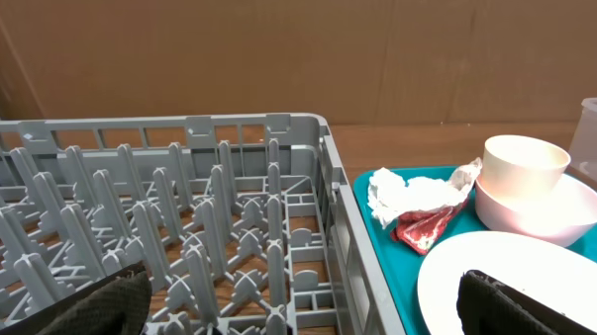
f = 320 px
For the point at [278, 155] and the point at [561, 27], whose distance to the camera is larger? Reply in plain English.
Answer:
It would be the point at [561, 27].
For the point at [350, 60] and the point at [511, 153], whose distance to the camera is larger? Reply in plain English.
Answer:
It would be the point at [350, 60].
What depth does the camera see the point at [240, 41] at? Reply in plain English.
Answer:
It's 54.1 cm away.
